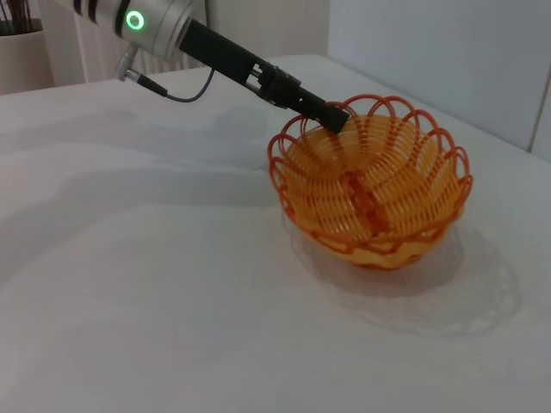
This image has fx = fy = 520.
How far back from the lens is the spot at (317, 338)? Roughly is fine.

around 12 inches

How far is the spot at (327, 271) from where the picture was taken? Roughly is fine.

around 14 inches

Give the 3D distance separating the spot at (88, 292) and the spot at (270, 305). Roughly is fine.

around 5 inches

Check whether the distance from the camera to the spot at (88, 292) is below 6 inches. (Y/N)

N

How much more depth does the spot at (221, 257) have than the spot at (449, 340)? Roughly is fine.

around 3 inches

